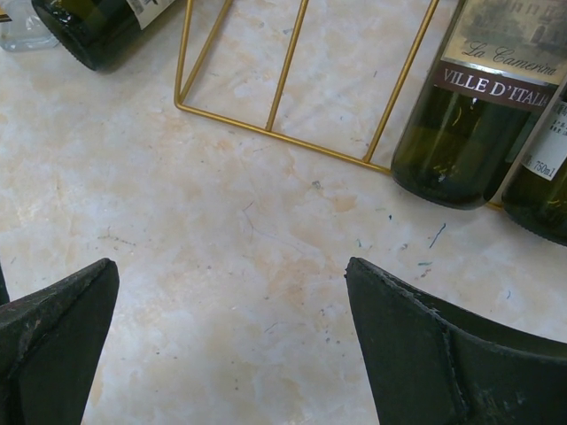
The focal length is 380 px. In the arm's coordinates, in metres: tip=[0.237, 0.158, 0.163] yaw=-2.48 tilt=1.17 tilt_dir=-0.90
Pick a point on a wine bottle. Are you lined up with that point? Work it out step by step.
Wine bottle: pixel (561, 192)
Spot straight below the gripper: (239, 300)
Gap right in the image ≈ 0.205 m
Gap up in the image ≈ 0.062 m
Image right, in the arm's axes = (cos(yaw), sin(yaw)) = (cos(-2.48), sin(-2.48)) = (-0.789, -0.614)
Image up, in the arm's axes = (-sin(yaw), cos(yaw)) = (0.614, -0.789)
Move = gap right * image right + gap up * image up = 0.205 * (-0.789, -0.614) + 0.062 * (0.614, -0.789) = (-0.124, -0.175) m
New position = tip + move = (0.237, 0.158) + (-0.124, -0.175) = (0.113, -0.017) m
Distance to move = sqrt((-0.124)^2 + (-0.175)^2) = 0.214 m
Lined up (within 0.02 m)? 0.214 >= 0.02, so no
